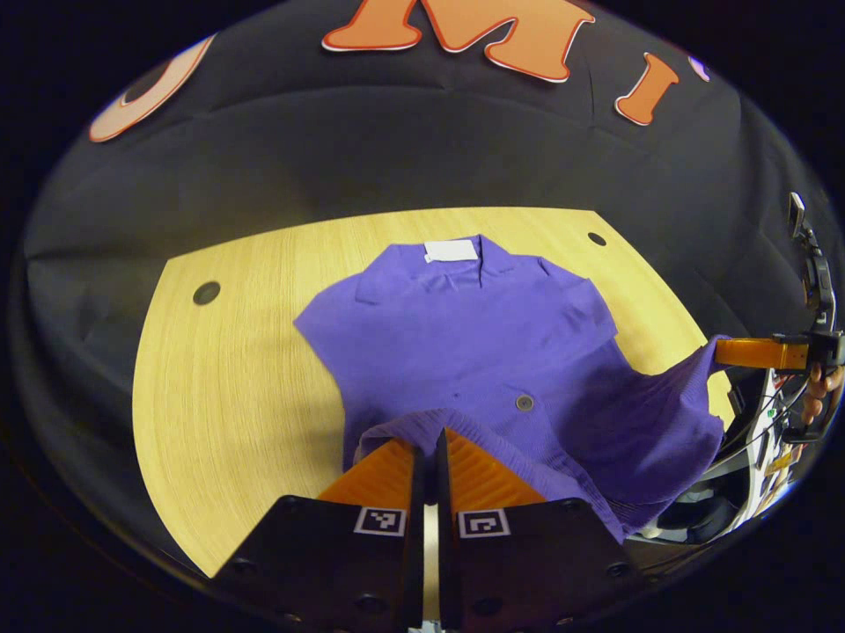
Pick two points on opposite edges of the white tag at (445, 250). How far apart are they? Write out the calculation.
True size ≈ 9.7 cm
Endpoints: (425, 252), (477, 249)
Size in the image = √((477 - 425)² + (252 - 249)²) = 52 px
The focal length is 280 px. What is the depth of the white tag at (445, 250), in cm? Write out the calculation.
Depth = focal length · true size / size in the image = 280 · 9.7 / 52 = 52.2 cm
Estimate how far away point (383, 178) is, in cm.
44.0
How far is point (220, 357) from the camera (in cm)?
34.3
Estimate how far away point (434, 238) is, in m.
0.52
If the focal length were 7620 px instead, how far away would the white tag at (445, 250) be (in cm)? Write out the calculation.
Depth = focal length · true size / size in the image = 7620 · 9.7 / 52 = 1421.4 cm
